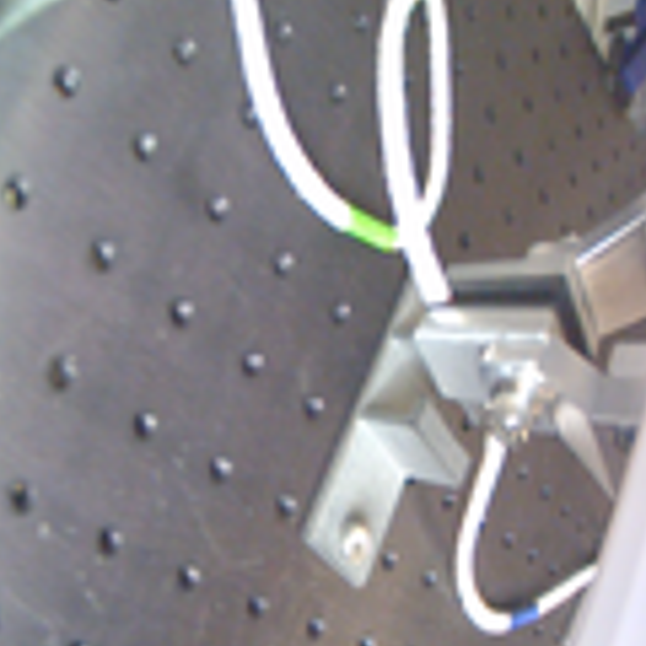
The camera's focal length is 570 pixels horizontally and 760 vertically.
Work out which of the point at [29, 535] and the point at [363, 481] is closer to the camera. Tell me briefly.
I'd say the point at [29, 535].
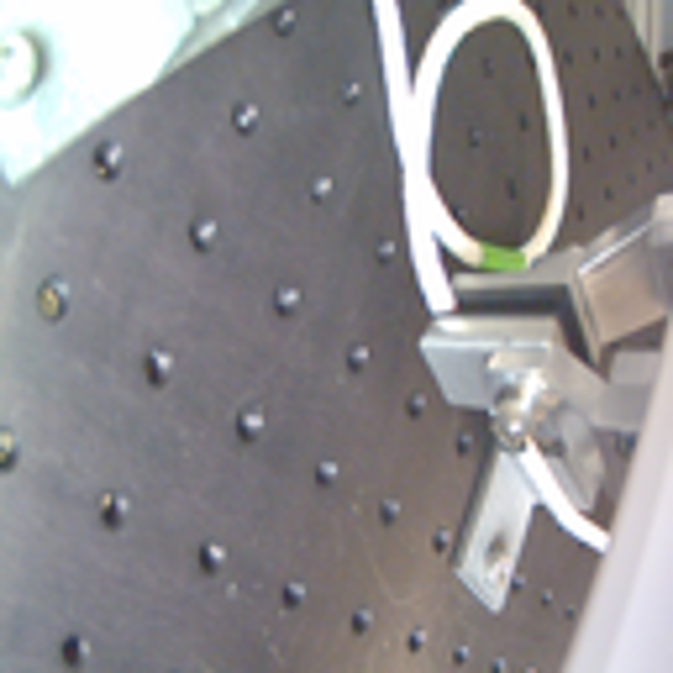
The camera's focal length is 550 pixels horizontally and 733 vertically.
Work out which of the point at [328, 423] and the point at [475, 591] is closer to the camera. Tell me briefly.
I'd say the point at [328, 423].
